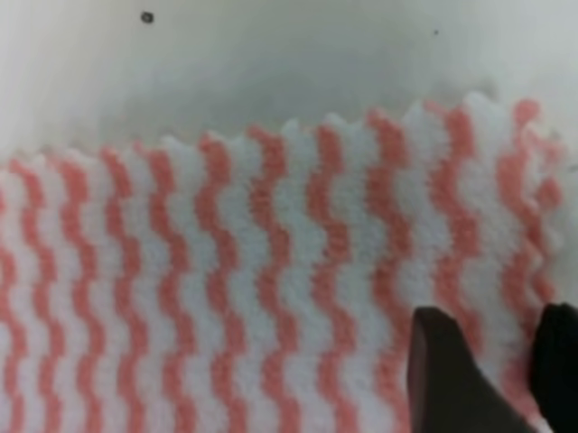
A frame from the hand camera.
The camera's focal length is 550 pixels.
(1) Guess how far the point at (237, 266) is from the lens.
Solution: 14.6 cm
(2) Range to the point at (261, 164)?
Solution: 14.2 cm
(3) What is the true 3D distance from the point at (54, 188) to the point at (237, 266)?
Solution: 5.7 cm
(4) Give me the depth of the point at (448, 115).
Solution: 12.8 cm
